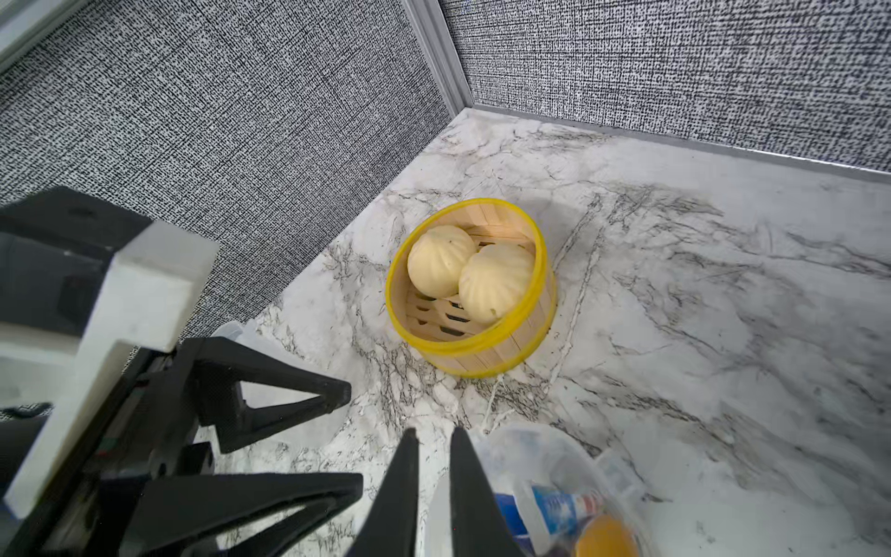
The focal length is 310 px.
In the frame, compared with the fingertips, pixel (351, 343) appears higher.
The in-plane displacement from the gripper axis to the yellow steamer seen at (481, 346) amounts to 4 cm right and 8 cm down.
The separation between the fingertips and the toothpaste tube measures 7 cm.
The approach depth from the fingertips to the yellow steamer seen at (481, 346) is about 14 cm.
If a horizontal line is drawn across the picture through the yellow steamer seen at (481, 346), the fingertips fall below it.
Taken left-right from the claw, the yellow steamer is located 4 cm right.
